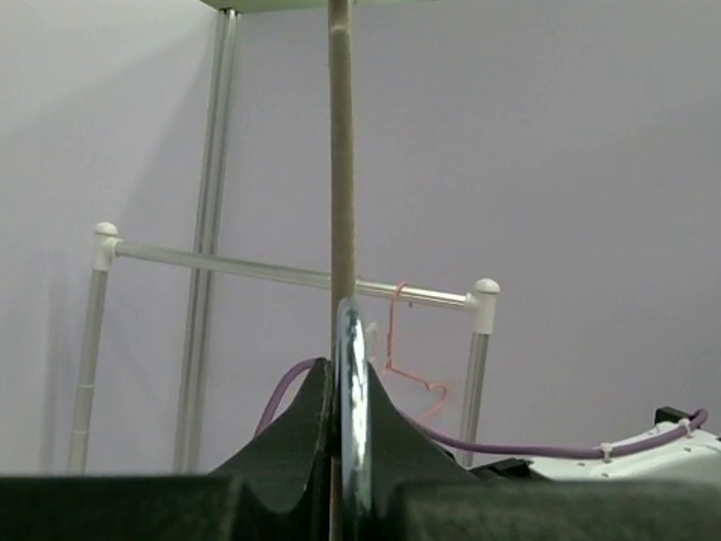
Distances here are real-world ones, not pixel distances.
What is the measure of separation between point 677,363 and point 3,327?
0.89 meters

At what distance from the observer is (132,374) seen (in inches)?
38.15

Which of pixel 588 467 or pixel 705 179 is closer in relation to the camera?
pixel 588 467

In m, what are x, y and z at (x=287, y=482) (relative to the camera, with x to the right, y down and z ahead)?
(-0.009, 0.027, 0.073)

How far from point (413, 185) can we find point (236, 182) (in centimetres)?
33.0

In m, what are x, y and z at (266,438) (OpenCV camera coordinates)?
(-0.015, 0.027, 0.094)

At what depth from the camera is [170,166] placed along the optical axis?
38.74 inches

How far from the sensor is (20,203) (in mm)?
756

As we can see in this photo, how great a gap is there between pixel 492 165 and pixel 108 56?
575 millimetres

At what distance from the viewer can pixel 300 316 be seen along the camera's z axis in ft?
3.29

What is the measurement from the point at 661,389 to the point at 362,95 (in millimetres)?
621

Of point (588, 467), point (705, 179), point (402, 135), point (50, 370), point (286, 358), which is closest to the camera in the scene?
point (588, 467)

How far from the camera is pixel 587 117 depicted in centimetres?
82.6

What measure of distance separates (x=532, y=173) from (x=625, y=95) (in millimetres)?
154

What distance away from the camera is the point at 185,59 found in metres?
0.98

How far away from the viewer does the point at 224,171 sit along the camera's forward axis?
41.87 inches

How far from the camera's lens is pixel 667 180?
0.78m

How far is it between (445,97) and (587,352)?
1.412 feet

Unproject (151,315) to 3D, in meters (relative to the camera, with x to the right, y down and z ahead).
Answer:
(-0.355, 0.076, 0.994)

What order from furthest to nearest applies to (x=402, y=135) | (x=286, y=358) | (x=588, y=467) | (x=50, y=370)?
(x=286, y=358)
(x=402, y=135)
(x=50, y=370)
(x=588, y=467)

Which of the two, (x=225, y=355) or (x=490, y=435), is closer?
(x=490, y=435)

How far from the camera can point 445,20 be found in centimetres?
91.2

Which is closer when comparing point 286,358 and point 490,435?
point 490,435
